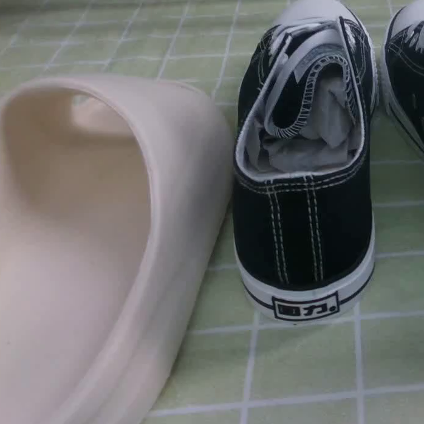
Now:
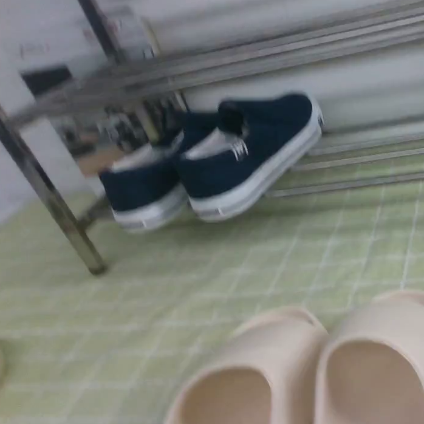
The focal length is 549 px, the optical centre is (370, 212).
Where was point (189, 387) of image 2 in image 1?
out of view
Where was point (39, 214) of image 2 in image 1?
out of view
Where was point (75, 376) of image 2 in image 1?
out of view
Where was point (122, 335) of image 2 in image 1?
out of view
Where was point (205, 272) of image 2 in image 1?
out of view
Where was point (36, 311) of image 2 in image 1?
out of view
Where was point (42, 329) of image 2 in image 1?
out of view
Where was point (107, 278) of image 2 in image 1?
out of view
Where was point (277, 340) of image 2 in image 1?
out of view
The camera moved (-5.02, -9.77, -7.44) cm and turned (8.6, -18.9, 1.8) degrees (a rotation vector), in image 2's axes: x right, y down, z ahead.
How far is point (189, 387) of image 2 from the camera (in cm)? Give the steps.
Same point in image 1: out of view, so can't triangulate
Depth ≈ 39.0 cm
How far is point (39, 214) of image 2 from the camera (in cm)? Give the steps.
Same point in image 1: out of view, so can't triangulate
Depth ≈ 92.5 cm
